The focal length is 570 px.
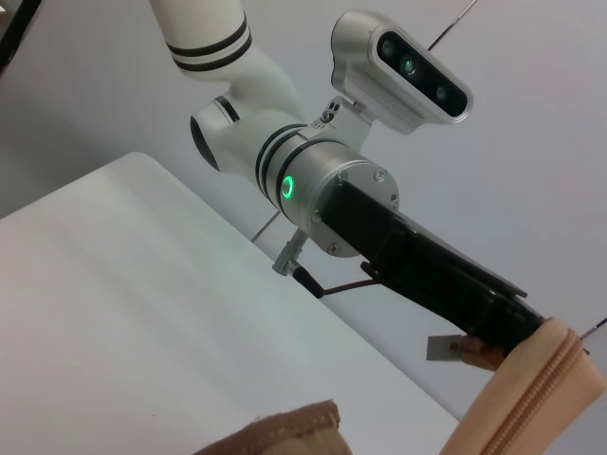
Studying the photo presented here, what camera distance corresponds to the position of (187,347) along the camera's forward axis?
52.7 centimetres

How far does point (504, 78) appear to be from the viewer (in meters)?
0.662

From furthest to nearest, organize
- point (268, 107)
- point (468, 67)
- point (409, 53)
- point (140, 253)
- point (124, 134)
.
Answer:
point (124, 134) > point (468, 67) > point (140, 253) > point (268, 107) > point (409, 53)

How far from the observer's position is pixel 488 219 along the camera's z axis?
2.388ft

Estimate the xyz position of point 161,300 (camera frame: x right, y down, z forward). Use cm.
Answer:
(-14.1, 6.9, 54.8)

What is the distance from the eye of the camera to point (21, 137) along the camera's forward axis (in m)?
0.794

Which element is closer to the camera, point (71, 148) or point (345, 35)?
point (345, 35)

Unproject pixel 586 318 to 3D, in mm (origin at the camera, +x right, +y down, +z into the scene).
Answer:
(361, 116, 756)

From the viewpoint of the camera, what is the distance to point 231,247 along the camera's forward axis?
710 millimetres

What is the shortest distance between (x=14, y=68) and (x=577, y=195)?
0.732 meters

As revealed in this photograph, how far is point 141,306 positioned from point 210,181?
0.278 meters

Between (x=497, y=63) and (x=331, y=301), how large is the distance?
1.219 ft

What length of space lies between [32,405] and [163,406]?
0.104 meters

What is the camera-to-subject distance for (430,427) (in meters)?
0.739

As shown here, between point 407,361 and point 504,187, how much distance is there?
0.283 metres

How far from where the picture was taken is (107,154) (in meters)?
0.778

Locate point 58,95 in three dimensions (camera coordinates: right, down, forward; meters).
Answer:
(-0.330, -0.176, 0.761)

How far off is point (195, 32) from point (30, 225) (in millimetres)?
237

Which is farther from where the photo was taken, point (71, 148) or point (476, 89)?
point (71, 148)

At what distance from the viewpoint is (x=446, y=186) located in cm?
72.0

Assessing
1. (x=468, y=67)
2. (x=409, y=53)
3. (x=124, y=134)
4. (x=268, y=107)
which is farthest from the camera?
(x=124, y=134)

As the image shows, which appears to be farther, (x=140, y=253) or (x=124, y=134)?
(x=124, y=134)

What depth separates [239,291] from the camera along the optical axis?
65.2 centimetres
